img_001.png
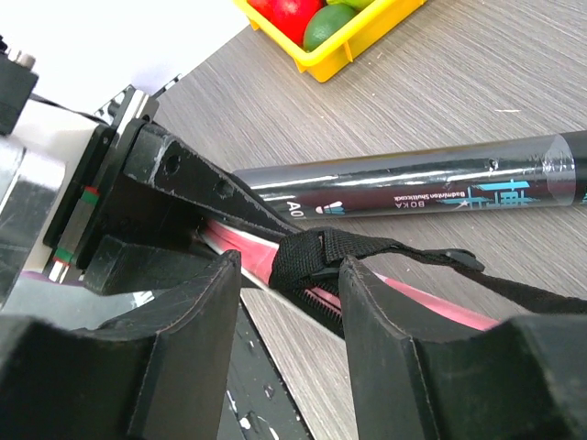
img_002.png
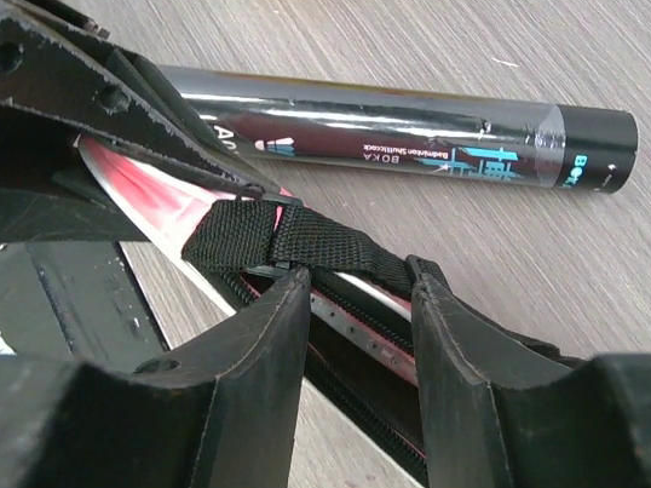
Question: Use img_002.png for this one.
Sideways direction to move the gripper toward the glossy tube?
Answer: right

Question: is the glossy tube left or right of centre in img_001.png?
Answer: right

